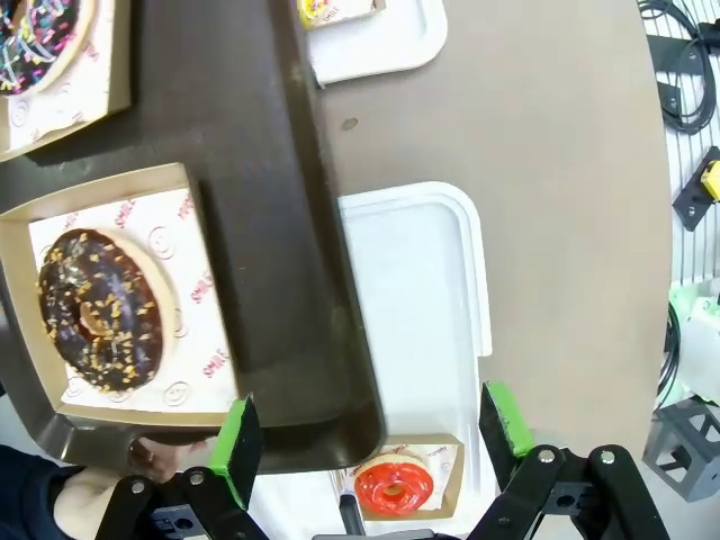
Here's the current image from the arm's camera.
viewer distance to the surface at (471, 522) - 46.8 centimetres
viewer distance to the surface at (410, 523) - 46.3 centimetres
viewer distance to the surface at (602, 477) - 8.3 centimetres
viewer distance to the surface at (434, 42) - 31.9 centimetres
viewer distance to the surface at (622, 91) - 34.3 centimetres
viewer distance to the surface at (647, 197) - 37.2 centimetres
